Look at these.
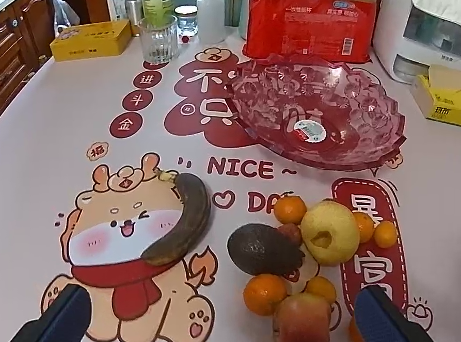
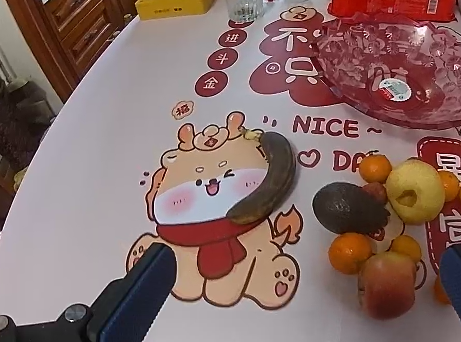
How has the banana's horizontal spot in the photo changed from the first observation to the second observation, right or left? right
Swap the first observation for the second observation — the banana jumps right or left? right
